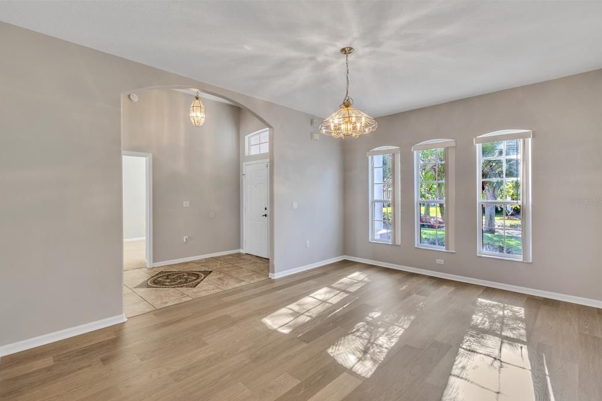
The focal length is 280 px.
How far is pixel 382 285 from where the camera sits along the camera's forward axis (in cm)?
445

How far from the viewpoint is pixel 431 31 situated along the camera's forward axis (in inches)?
106

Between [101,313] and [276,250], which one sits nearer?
[101,313]

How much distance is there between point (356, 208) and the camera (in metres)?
6.03

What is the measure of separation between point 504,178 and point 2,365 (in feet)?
20.2

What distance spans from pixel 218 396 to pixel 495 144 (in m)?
4.83

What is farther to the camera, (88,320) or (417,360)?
(88,320)

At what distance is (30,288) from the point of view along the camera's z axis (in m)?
2.68

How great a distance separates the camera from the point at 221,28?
8.66 feet

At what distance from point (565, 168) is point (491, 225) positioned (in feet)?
3.85

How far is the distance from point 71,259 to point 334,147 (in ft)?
15.4

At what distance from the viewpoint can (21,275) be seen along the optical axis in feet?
8.66

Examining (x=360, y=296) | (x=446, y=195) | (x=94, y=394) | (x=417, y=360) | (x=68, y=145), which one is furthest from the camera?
(x=446, y=195)

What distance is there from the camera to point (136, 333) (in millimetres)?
2919

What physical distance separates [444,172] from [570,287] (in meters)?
2.23

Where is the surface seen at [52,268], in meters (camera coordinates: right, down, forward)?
(-2.46, 0.67, 2.79)

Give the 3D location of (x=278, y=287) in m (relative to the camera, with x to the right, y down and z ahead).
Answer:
(-0.35, 1.34, 4.38)

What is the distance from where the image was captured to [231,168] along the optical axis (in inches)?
270

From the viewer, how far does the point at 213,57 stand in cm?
321

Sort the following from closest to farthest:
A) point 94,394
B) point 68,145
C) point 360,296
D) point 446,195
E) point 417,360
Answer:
point 94,394, point 417,360, point 68,145, point 360,296, point 446,195

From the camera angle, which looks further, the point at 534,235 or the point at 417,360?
the point at 534,235

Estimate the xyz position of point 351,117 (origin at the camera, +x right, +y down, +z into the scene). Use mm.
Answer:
(563, -913, 3137)

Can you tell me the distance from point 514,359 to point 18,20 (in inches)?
209
